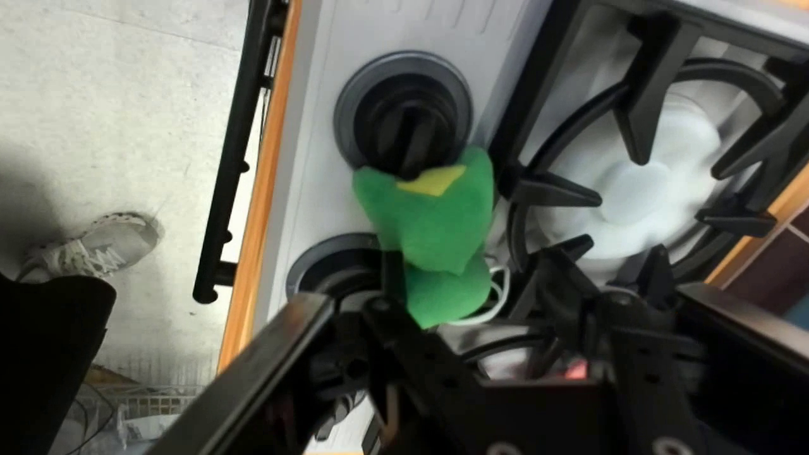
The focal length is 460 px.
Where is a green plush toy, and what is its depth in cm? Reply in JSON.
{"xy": [436, 233], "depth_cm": 14.7}
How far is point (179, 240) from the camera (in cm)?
89.5
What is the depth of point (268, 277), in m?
0.195
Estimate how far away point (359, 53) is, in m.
0.144
